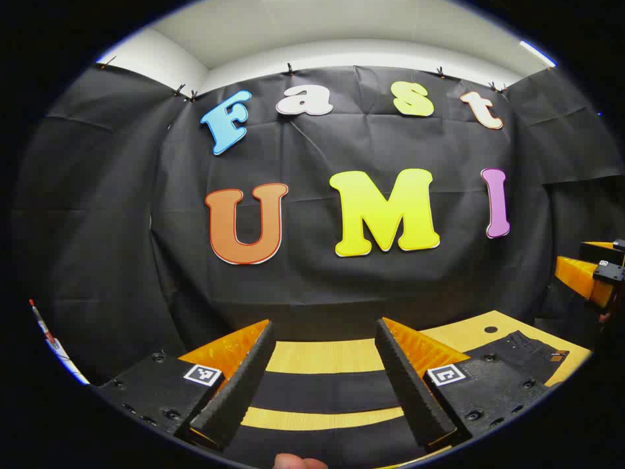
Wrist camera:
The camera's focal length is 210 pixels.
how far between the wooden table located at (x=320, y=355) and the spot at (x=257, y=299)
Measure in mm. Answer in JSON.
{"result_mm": 281}

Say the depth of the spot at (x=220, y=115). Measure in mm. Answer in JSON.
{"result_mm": 691}

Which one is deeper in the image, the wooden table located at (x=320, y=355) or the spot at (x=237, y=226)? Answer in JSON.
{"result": "spot at (x=237, y=226)"}

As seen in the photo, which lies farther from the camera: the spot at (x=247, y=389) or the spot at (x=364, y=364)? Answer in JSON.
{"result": "spot at (x=364, y=364)"}

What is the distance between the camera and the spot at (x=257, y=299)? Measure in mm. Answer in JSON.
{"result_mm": 639}

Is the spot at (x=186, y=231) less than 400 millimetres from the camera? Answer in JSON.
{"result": false}

